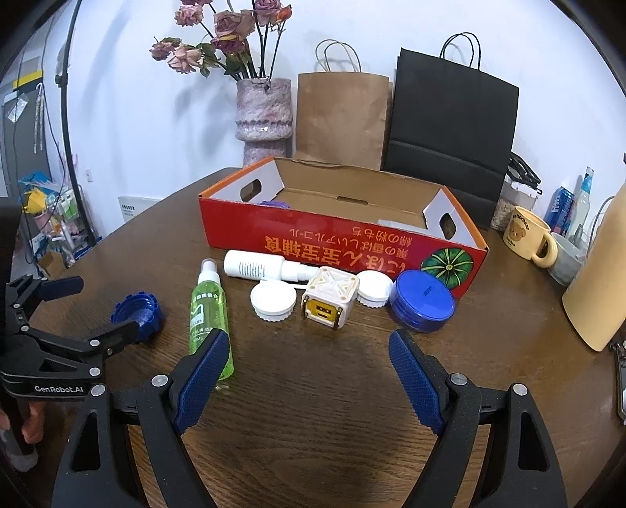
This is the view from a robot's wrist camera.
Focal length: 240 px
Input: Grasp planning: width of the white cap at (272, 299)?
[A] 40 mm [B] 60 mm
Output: A
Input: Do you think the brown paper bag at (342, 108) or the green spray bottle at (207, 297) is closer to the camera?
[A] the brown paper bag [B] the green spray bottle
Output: B
